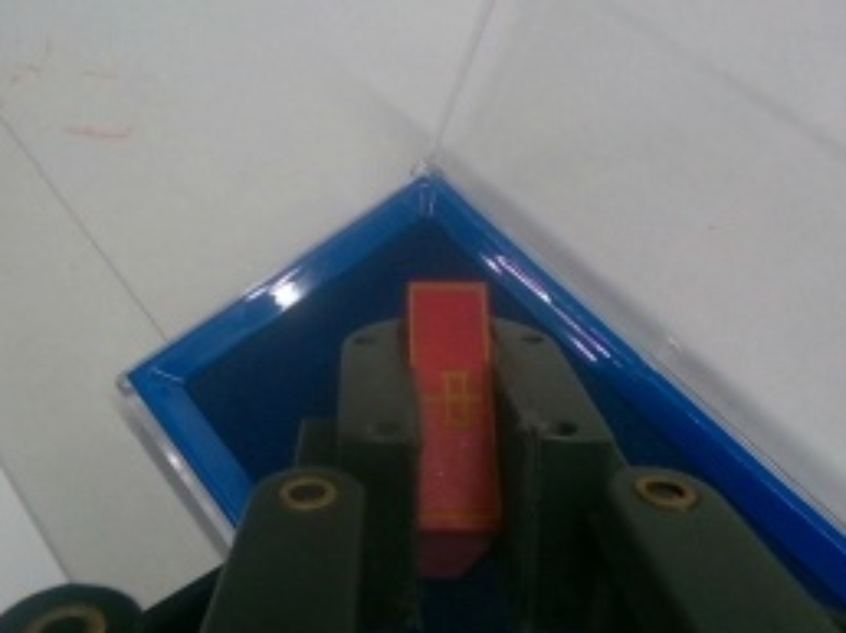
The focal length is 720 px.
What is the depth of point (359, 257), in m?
0.158
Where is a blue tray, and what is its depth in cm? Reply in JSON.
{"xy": [237, 382], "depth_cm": 14.4}
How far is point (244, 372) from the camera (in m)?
0.145
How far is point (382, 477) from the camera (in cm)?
7.7
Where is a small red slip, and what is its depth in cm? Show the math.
Pixel: (450, 319)
Edges: (447, 285), (462, 573)
Apparent span = sqrt((462 - 447)^2 + (573 - 285)^2) = 288 px
Physical span ≈ 3.9 cm
Distance = focal length * physical span / apparent span = 720 * 3.9 / 288 = 9.8 cm
